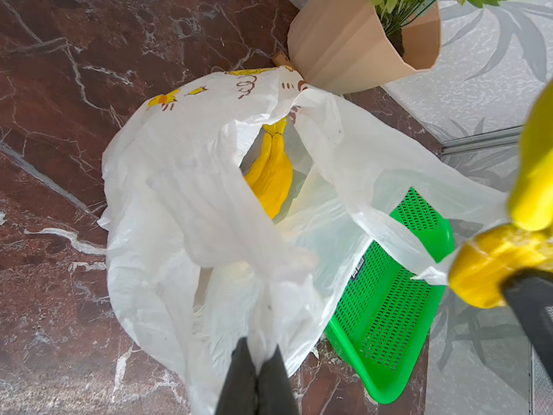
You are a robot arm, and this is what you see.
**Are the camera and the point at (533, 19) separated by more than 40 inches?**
nope

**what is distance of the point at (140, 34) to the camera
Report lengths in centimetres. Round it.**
The depth is 35 centimetres.

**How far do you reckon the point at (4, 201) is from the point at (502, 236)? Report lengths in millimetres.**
Looks like 389 millimetres.

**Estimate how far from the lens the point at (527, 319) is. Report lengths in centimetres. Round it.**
14 centimetres or so.

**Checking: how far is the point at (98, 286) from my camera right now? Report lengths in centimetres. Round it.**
The depth is 32 centimetres.

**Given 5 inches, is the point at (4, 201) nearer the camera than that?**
nope

